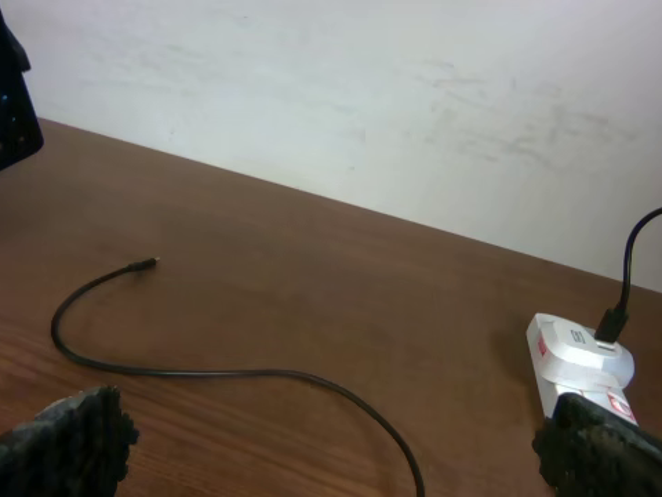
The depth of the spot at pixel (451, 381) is 364mm.
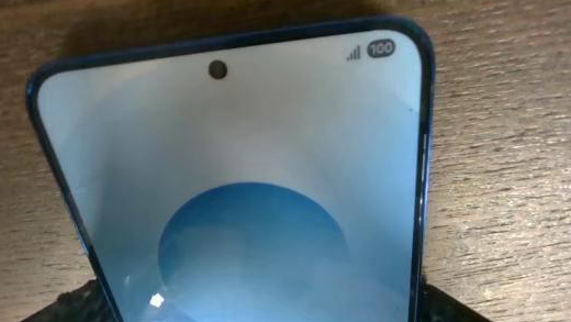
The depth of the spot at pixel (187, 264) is 78mm.
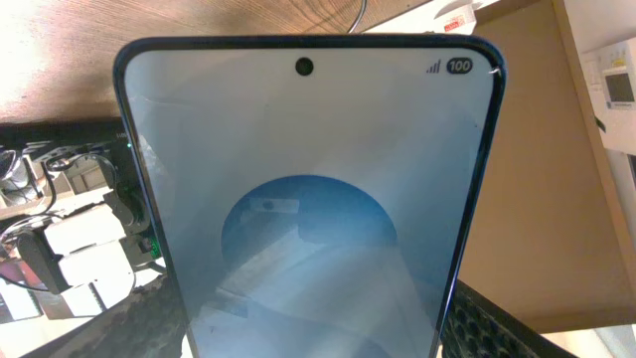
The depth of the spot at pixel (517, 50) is 765mm.
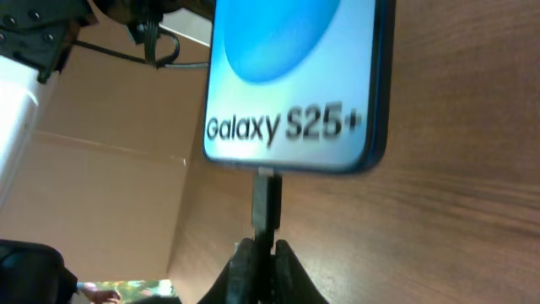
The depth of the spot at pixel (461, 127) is 259mm.
